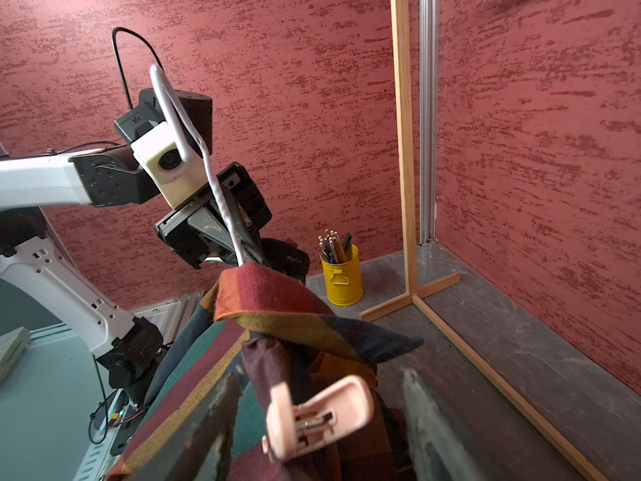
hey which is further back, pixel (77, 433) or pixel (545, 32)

Pixel (77, 433)

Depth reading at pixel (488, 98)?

544mm

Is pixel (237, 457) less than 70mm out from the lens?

No

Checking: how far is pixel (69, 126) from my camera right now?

590mm

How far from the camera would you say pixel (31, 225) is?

397mm

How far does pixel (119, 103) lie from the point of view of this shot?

593mm

